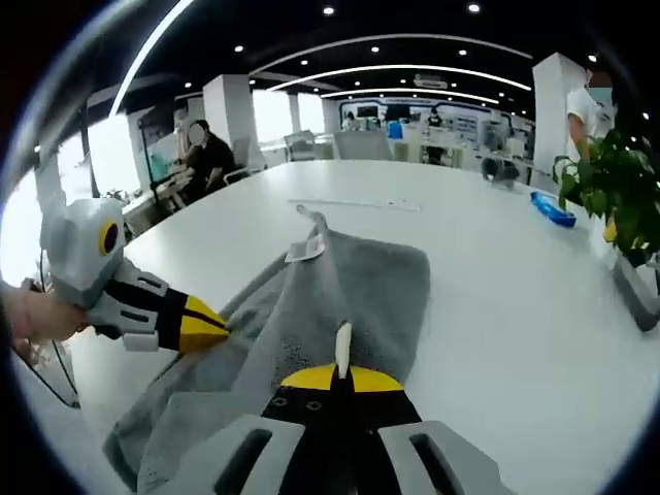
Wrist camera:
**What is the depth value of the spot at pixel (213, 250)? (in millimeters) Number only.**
330

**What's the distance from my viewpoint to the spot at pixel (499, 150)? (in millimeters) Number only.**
2071

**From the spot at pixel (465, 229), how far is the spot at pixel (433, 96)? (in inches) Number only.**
254.5

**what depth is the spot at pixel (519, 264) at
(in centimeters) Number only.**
23.2

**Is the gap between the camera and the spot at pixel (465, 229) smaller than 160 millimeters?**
No.

